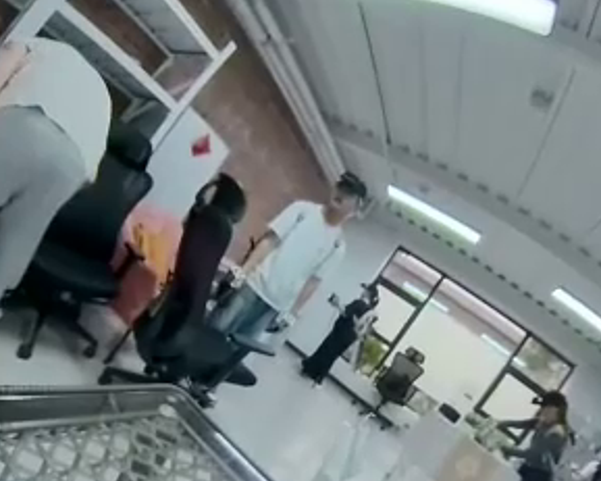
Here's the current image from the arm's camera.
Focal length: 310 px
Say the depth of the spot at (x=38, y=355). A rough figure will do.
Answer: about 1.15 meters
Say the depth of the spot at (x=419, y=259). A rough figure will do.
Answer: about 4.78 meters
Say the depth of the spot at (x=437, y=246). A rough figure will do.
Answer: about 4.72 meters
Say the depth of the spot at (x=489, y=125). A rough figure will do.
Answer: about 2.34 meters
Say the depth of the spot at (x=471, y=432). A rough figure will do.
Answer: about 1.82 meters
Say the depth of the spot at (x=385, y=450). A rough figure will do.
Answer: about 3.08 meters
